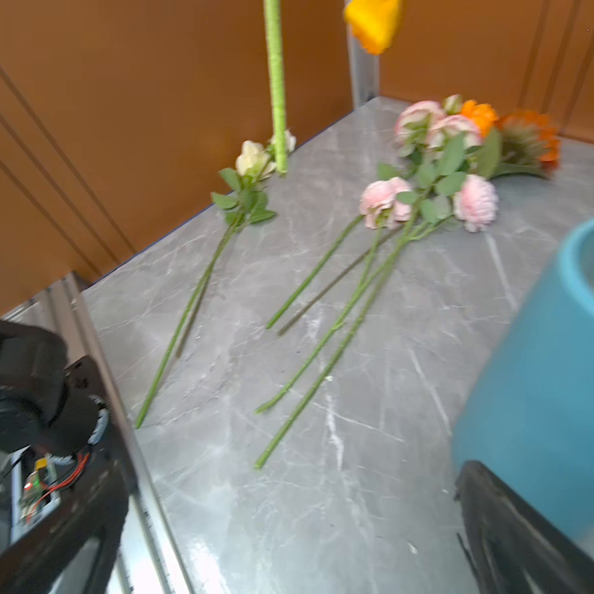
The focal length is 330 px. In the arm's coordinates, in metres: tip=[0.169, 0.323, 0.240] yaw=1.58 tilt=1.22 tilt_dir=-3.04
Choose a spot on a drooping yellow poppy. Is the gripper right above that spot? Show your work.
Drooping yellow poppy: pixel (378, 33)
Spot straight below the gripper: (360, 563)
Error right in the image: about 0.073 m
Error up in the image: about 0.261 m
Image right, in the arm's axes = (cos(yaw), sin(yaw)) = (cos(1.58), sin(1.58)) = (-0.009, 1.000)
Image up, in the arm's axes = (-sin(yaw), cos(yaw)) = (-1.000, -0.009)
Move = error right * image right + error up * image up = 0.073 * (-0.009, 1.000) + 0.261 * (-1.000, -0.009) = (-0.262, 0.071) m
Target = tip + move = (0.169, 0.323) + (-0.262, 0.071) = (-0.093, 0.394) m
Length of the move = sqrt((-0.262)^2 + 0.071^2) = 0.271 m
Lined up (within 0.02 m)? 0.271 >= 0.02, so no
